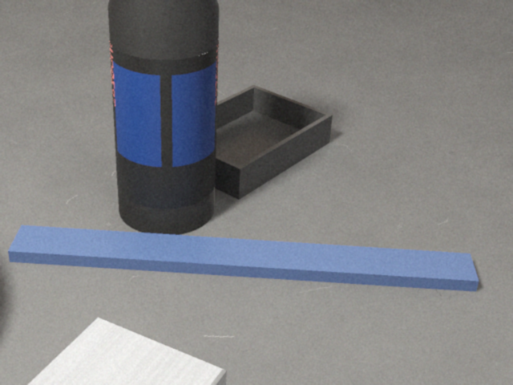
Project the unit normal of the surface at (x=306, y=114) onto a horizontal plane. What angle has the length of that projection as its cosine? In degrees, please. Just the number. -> 0
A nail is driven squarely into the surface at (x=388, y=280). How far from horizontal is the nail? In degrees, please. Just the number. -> 0
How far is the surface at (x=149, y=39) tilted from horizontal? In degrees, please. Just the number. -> 90
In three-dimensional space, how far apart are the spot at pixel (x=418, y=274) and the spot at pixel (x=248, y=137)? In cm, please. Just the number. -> 14.4
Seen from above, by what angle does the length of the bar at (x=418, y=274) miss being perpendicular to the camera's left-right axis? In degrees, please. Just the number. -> 89
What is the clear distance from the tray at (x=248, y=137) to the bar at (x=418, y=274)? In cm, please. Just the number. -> 4.1
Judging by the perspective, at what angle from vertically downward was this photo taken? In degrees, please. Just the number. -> 58
